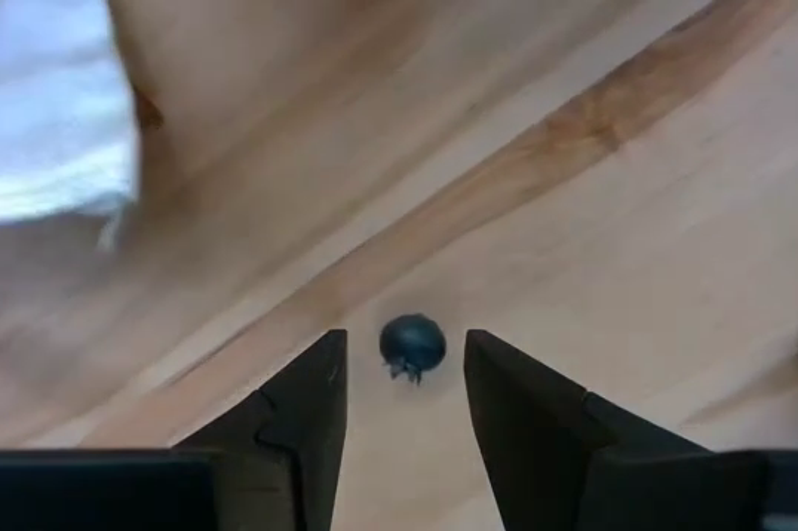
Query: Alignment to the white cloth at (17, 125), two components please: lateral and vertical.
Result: left: 7.1 centimeters, then up: 5.1 centimeters
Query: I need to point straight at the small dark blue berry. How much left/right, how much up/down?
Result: left: 0.0 centimeters, then up: 0.3 centimeters
